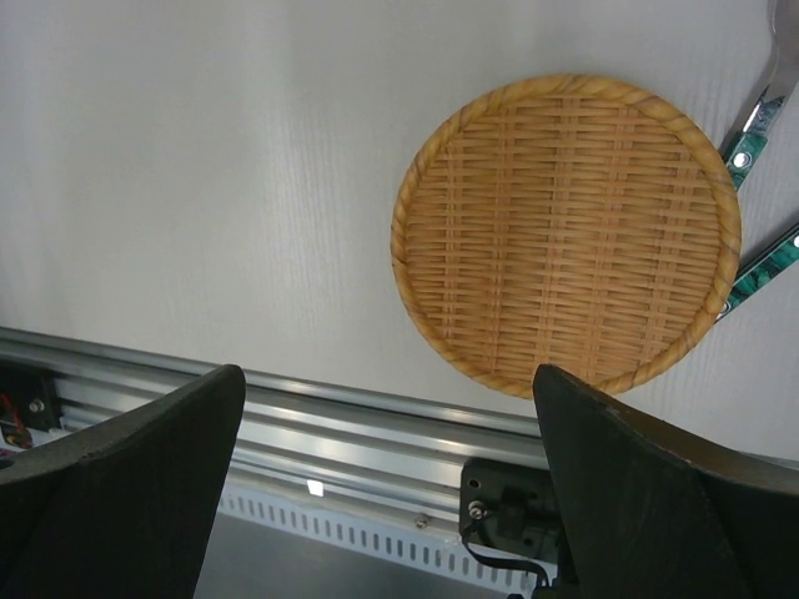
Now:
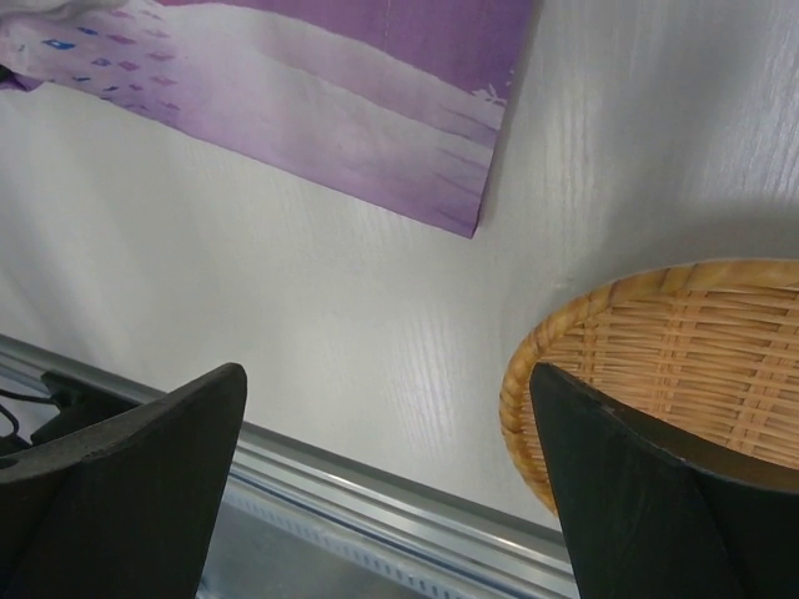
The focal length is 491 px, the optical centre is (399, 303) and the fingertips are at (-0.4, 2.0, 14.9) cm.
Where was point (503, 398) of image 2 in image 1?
[394, 228]
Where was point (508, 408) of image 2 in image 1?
[398, 237]
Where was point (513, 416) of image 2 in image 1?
[402, 245]
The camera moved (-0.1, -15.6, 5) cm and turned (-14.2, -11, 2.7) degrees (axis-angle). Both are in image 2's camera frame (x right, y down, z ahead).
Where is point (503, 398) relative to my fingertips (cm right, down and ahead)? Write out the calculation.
In image 1: (394, 228)
Lens distortion: small
Corrected for the turn = (394, 228) rotated by (14.2, 11, -2.7) degrees = (486, 91)
Disparity in y = 91 - 398 = -307 px
Pixels from centre = 91 - 303 = -212 px
Depth = (focal length × move down - pixels from centre × move ahead) / disparity = (491 × (-15.6) - (-212) × 5) / (-307) = (-7659.6 - (-1060)) / (-307) = -6599.6 / (-307) = 21.5 cm
Right of the camera = (x - centre x) × depth / focal length = (503 - 399) × 21.5 / 491 = 4.6 cm
Down from the camera = (y - centre y) × depth / focal length = (398 - 303) × 21.5 / 491 = 4.2 cm
Offset = (right, down, depth) - fingertips = (4.6, 4.2, 21.5) - (-0.4, 2.0, 14.9) = (5.0, 2.2, 6.6) cm
Between the fingers? no
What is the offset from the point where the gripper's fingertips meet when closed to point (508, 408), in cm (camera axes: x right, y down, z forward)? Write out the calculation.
In image 1: (398, 237)
Lens distortion: small
Corrected for the turn = (398, 237) rotated by (14.2, 11, -2.7) degrees = (491, 101)
Disparity in y = 101 - 408 = -307 px
Pixels from centre = 101 - 303 = -202 px
Depth = (focal length × move down - pixels from centre × move ahead) / disparity = (491 × (-15.6) - (-202) × 5) / (-307) = (-7659.6 - (-1010)) / (-307) = -6649.6 / (-307) = 21.7 cm
Right of the camera = (x - centre x) × depth / focal length = (508 - 399) × 21.7 / 491 = 4.8 cm
Down from the camera = (y - centre y) × depth / focal length = (408 - 303) × 21.7 / 491 = 4.6 cm
Offset = (right, down, depth) - fingertips = (4.8, 4.6, 21.7) - (-0.4, 2.0, 14.9) = (5.2, 2.6, 6.8) cm
Between the fingers? no
